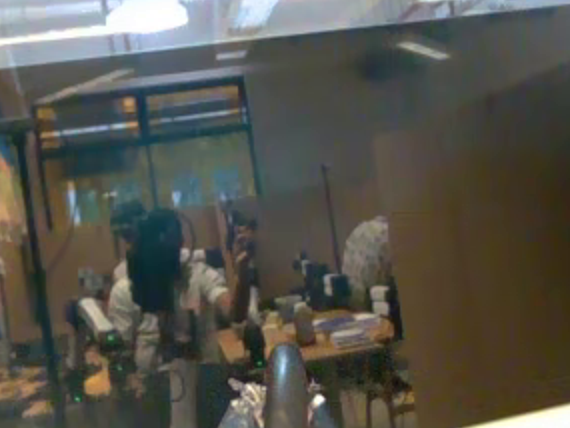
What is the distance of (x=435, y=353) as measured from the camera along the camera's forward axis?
2.436 ft

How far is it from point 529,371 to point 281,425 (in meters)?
0.75

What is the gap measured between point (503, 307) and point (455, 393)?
0.372 feet

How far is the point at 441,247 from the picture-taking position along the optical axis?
75.3 cm

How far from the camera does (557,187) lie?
770 millimetres

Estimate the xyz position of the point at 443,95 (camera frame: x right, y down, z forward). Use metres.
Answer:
(0.183, -0.139, 0.762)

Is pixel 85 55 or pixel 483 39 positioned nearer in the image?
pixel 85 55

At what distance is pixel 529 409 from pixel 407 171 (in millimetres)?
307

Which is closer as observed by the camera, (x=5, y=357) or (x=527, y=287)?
(x=5, y=357)

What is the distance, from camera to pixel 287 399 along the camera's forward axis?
8.6 cm

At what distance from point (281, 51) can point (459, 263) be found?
0.32m

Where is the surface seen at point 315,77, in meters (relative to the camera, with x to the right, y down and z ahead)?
(0.034, -0.156, 0.743)

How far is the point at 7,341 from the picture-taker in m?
0.66

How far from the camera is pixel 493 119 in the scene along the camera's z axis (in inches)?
30.19

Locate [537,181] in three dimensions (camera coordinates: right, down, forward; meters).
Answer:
(0.294, -0.039, 0.768)

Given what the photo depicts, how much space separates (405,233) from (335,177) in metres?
0.10

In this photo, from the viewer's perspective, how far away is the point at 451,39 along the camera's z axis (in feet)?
2.51

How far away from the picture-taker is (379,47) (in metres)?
0.76

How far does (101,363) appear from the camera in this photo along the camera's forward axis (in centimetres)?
67.7

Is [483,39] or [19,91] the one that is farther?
[483,39]

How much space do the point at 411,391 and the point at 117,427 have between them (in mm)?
324
